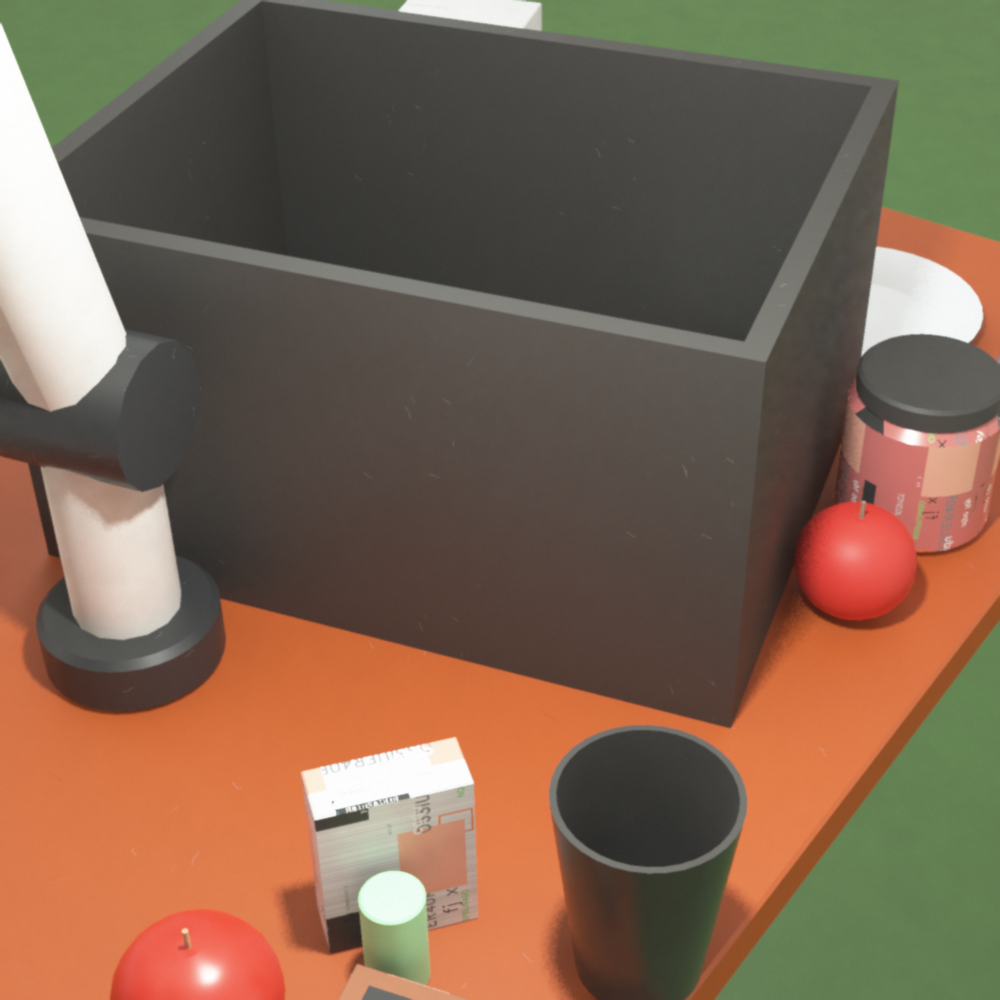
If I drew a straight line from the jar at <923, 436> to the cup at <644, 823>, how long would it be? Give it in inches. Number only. 11.7
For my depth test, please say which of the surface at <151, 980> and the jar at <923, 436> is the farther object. jar at <923, 436>
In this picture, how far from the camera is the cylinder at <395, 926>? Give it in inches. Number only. 28.1
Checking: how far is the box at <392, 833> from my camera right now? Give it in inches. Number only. 28.7
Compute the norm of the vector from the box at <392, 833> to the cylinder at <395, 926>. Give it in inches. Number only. 1.5
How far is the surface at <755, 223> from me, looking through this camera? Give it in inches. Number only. 40.4
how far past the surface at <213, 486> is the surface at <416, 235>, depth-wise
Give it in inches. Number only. 8.5
